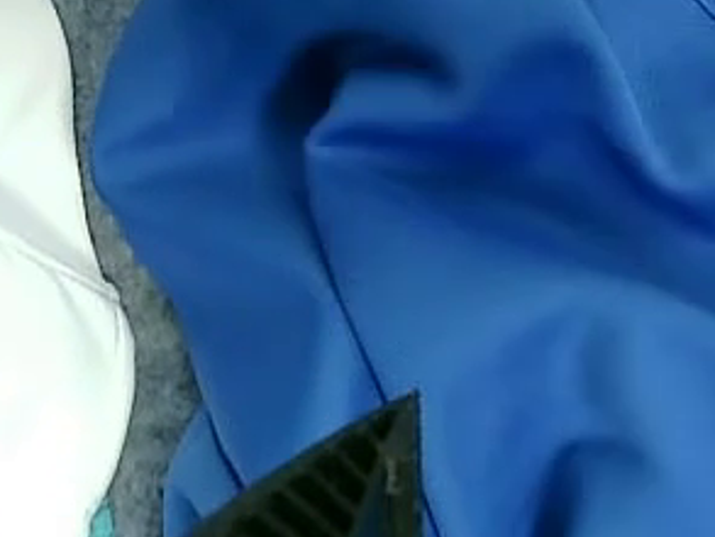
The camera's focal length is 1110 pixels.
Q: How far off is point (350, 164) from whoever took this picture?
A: Depth: 0.220 m.
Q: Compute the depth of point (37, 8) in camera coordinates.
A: About 0.239 m.
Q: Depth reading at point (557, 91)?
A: The camera is 0.208 m from point (557, 91).
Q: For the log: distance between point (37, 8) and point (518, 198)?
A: Roughly 0.108 m.
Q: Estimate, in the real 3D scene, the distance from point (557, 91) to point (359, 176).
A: 0.042 m or so.
